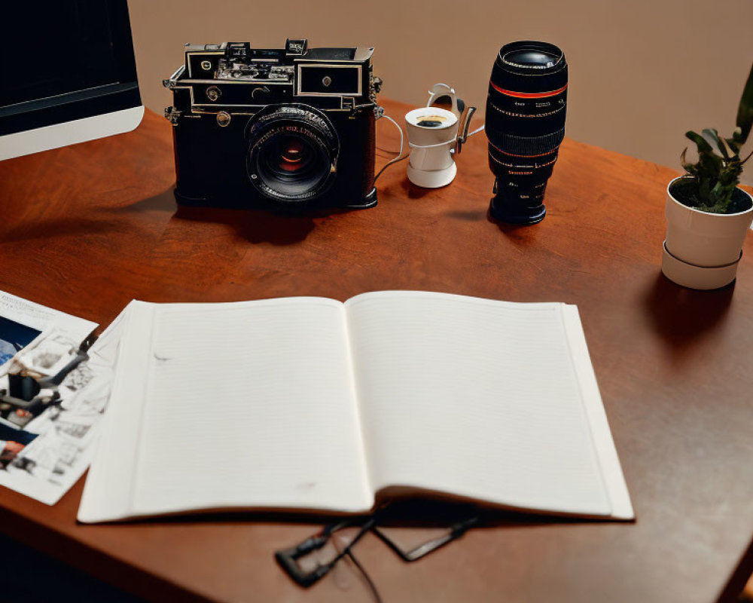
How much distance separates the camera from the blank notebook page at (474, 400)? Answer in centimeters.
87.0 centimetres

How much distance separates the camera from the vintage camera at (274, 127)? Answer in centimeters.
103.9 centimetres

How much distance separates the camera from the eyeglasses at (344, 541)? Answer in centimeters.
80.1 centimetres

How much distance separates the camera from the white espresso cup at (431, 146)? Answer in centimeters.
112.5 centimetres

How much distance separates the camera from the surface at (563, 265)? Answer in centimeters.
104.6 centimetres

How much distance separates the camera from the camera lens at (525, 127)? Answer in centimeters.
103.9 centimetres

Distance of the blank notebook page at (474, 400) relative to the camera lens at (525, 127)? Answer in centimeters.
29.0 centimetres

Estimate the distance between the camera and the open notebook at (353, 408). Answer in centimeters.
86.4 centimetres

